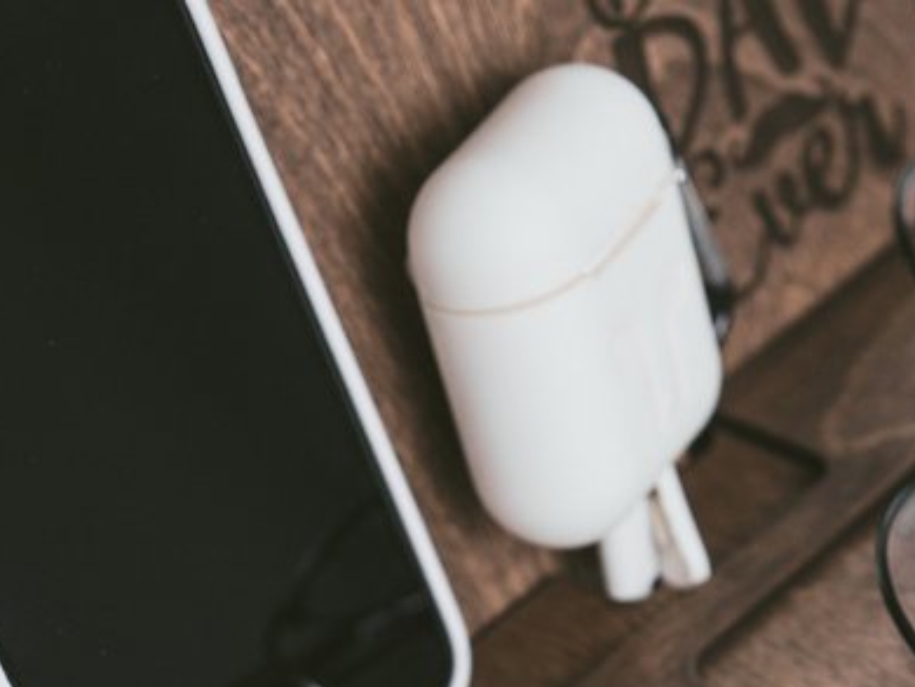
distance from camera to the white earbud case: 53 centimeters
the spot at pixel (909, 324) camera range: 62 centimeters
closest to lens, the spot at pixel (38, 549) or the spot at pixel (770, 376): the spot at pixel (38, 549)
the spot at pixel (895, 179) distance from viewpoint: 64 centimeters
